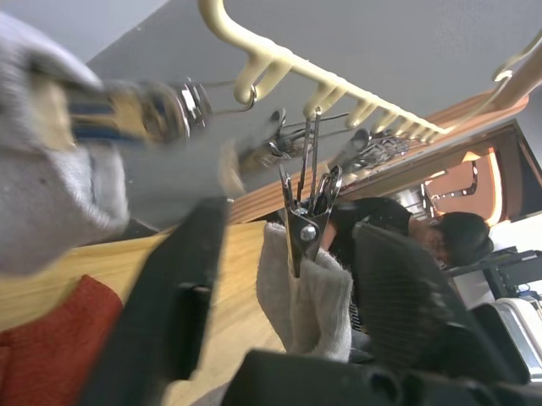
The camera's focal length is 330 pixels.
The z-distance from the camera to point 132,308 is 7 cm.
Checking point 449,312 against point 523,376, the farther from the camera turns out to be point 523,376.
Point 449,312 lies at a distance from point 176,325 of about 5 cm.
The z-distance from the camera to point 401,369 is 6 cm.
The estimated depth of point 73,306 from the camera is 27 cm.
